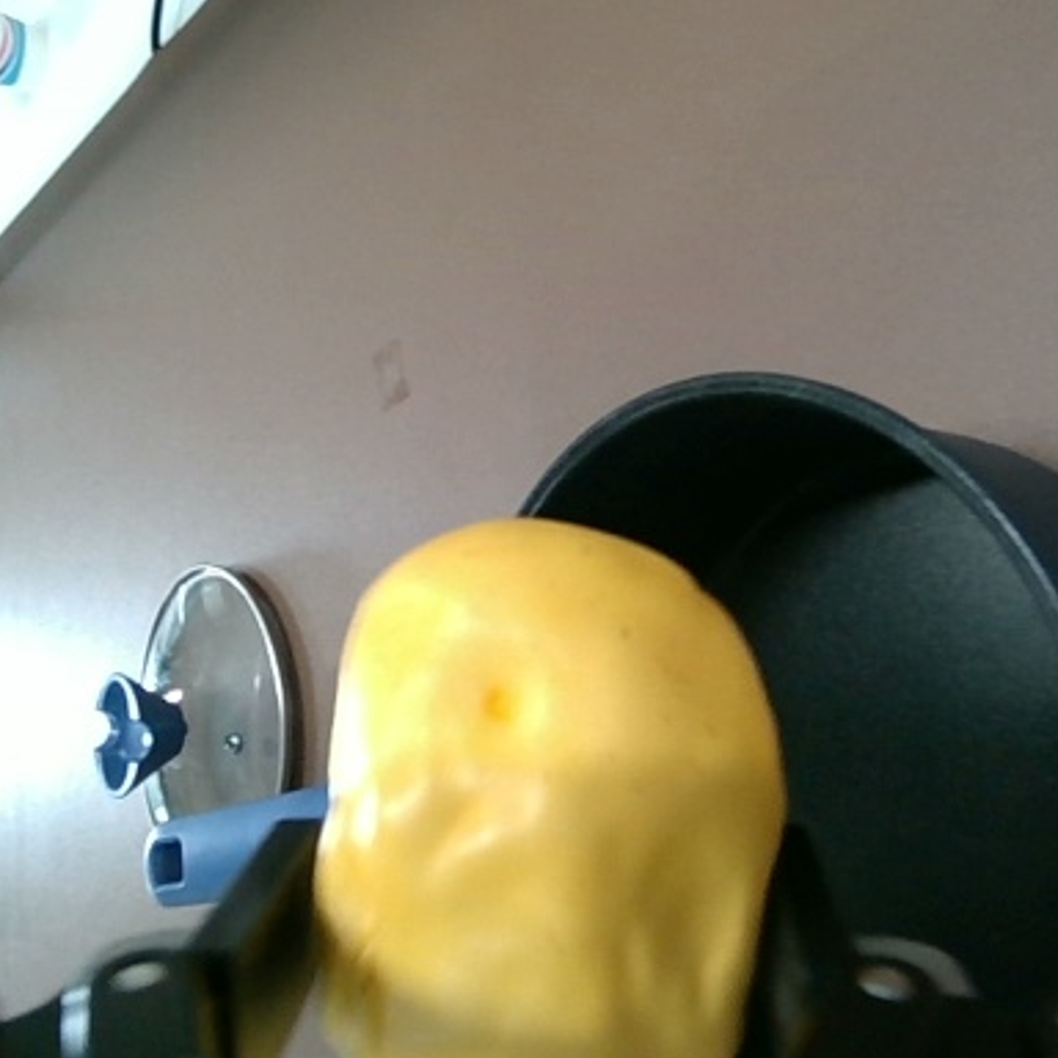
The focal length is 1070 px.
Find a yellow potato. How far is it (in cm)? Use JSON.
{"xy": [552, 830], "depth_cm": 12.4}
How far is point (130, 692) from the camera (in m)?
0.574
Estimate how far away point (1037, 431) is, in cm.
27.6
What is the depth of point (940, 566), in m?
0.287
